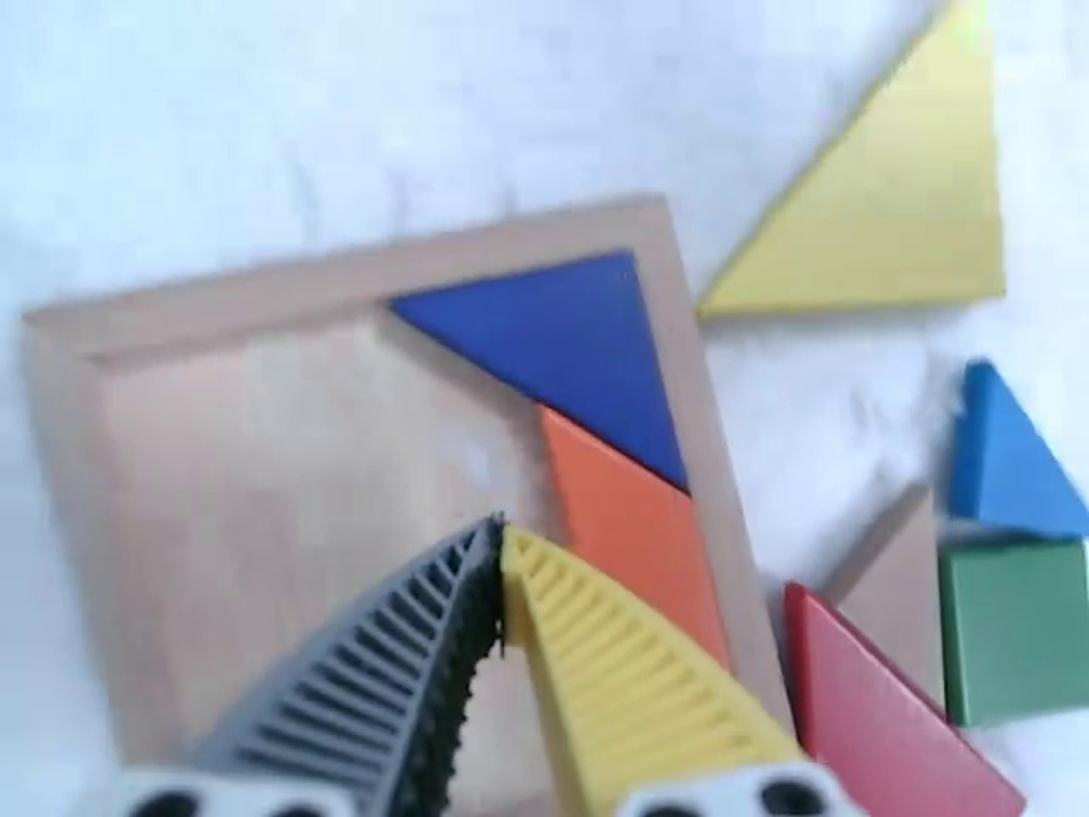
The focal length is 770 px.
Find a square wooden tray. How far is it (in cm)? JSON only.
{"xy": [342, 281], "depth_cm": 13.3}
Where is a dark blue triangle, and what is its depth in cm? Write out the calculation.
Pixel: (545, 342)
Opposite edges: (535, 400), (625, 250)
Apparent size = √((625 - 535)² + (400 - 250)²) = 175 px
True size ≈ 3.1 cm
Distance from the camera = focal length · true size / apparent size = 770 · 3.1 / 175 = 13.6 cm
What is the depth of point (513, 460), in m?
0.142
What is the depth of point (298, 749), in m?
0.081
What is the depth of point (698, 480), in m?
0.139
